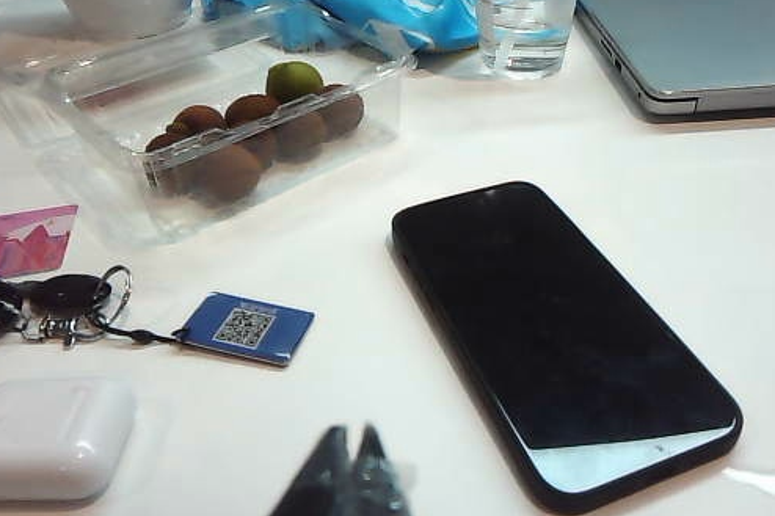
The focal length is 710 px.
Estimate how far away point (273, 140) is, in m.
0.358
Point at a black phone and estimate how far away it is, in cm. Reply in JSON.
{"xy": [598, 399], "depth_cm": 25.7}
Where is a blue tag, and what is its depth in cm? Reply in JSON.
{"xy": [236, 325], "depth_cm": 29.8}
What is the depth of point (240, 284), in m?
0.326
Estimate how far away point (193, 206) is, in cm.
35.3
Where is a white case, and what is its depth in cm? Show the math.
Location: (40, 438)
Endpoints: (39, 380), (39, 499)
Apparent span = 499 − 380 = 119 px
Actual span ≈ 4.2 cm
Depth = focal length × actual span ÷ apparent span = 710 × 4.2 ÷ 119 = 25.1 cm
